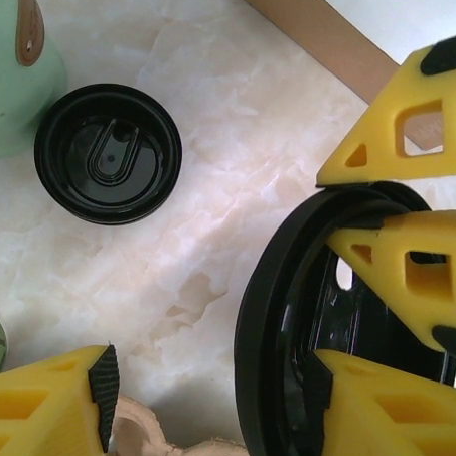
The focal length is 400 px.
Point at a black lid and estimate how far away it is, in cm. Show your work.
Location: (107, 146)
Opposite edges: (38, 130), (177, 177)
Apparent size = sqrt((177 - 38)^2 + (177 - 130)^2) = 147 px
True size ≈ 8.9 cm
Depth = focal length * true size / apparent size = 400 * 8.9 / 147 = 24.2 cm
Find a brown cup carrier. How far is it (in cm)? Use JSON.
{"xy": [138, 436], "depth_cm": 24.5}
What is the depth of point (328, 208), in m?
0.100
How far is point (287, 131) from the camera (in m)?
0.303
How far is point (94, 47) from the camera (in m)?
0.285
